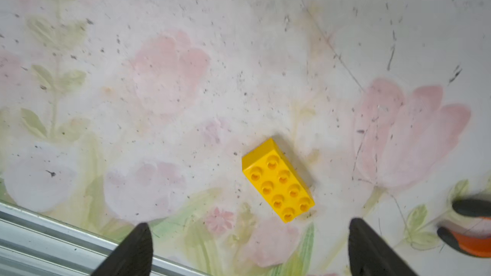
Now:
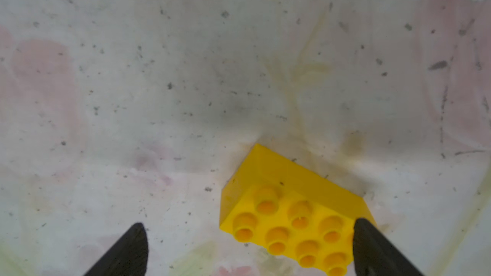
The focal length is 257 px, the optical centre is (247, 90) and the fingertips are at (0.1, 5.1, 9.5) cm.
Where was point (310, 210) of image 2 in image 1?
[289, 176]
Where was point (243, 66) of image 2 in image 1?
[281, 98]
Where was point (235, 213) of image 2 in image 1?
[253, 165]
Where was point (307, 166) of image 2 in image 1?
[289, 159]
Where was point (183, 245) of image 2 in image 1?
[203, 184]
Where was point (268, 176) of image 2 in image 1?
[275, 152]
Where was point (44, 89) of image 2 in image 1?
[187, 71]
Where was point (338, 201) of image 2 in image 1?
[299, 180]
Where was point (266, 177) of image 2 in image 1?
[275, 152]
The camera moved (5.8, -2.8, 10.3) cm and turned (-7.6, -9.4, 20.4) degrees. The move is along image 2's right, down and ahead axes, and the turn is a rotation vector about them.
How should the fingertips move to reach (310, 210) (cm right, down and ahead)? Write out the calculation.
Match in image 1: (289, 176)
Lens distortion: small
With the camera's turn undone = (289, 176) rotated by (7.6, 9.4, -20.4) degrees = (353, 116)
Disparity in y = 116 - 210 = -94 px
Pixels from centre = 116 - 90 = 26 px
Depth = (focal length * move down - pixels from centre * move ahead) / disparity = (257 * (-2.8) - 26 * 10.3) / (-94) = (-719.6 - 267.8) / (-94) = -987.4 / (-94) = 10.5 cm
Right of the camera: about 2.6 cm
Down from the camera: about 4.6 cm
From the fingertips = (right, down, depth) - fingertips = (2.6, 4.6, 10.5) - (0.1, 5.1, 9.5) = (2.5, -0.5, 1.0) cm
Between the fingers? maybe
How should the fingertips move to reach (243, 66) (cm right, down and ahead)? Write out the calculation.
Match in image 1: (281, 98)
Lens distortion: small
With the camera's turn undone = (281, 98) rotated by (7.6, 9.4, -20.4) degrees = (319, 44)
Disparity in x = 319 - 243 = 76 px
Pixels from centre = 319 - 247 = 72 px
Depth = (focal length * move right - pixels from centre * move ahead) / disparity = (257 * 5.8 - 72 * 10.3) / 76 = (1490.6 - 741.6) / 76 = 749 / 76 = 9.9 cm
Right of the camera = (x - centre x) * depth / focal length = (243 - 247) * 9.9 / 257 = -0.2 cm
Down from the camera = (y - centre y) * depth / focal length = (66 - 90) * 9.9 / 257 = -0.9 cm
From the fingertips = (right, down, depth) - fingertips = (-0.2, -0.9, 9.9) - (0.1, 5.1, 9.5) = (-0.3, -6.0, 0.4) cm
Between the fingers? no
